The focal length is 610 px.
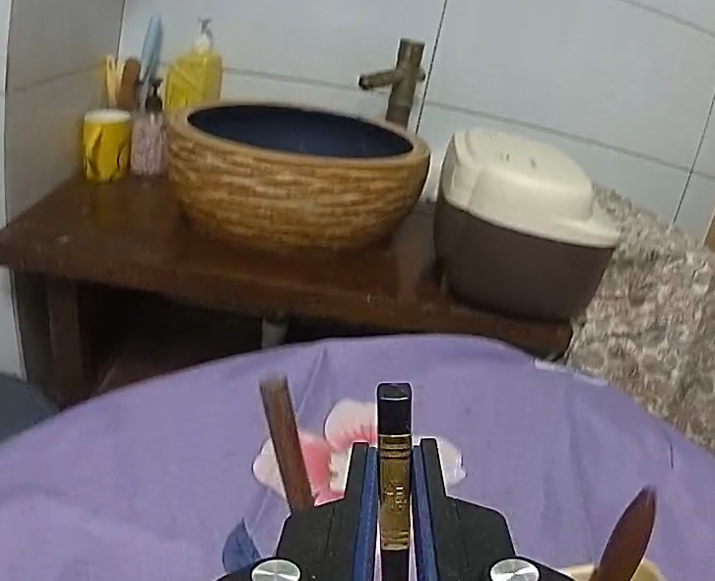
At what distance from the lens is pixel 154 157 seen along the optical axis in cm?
98.0

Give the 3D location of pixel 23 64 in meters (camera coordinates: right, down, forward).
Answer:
(-0.466, -0.312, 0.704)

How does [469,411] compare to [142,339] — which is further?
[142,339]

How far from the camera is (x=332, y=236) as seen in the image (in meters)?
0.765

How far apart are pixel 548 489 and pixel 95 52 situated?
3.176 ft

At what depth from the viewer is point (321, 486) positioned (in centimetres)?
43.1

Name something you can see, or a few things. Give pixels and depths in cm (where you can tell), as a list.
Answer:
- basin (299, 176): 70.4 cm
- rice cooker (515, 216): 66.6 cm
- wooden spoon (624, 542): 19.5 cm
- brown chopstick (286, 443): 16.2 cm
- dark chopstick (393, 432)

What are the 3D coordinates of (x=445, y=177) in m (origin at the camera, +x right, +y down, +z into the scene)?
(0.109, -0.140, 0.739)

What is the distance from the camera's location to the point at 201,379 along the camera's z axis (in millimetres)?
514

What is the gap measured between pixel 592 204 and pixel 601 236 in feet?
0.149

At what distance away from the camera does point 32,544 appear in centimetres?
32.6

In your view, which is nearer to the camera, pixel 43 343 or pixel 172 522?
pixel 172 522

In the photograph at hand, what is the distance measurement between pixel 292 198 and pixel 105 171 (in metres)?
0.431

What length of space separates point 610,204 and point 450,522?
100.6cm

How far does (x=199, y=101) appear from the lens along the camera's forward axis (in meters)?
0.913

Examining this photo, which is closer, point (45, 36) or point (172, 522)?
point (172, 522)

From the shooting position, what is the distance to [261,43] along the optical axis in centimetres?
103.5

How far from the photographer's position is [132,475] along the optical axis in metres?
0.401
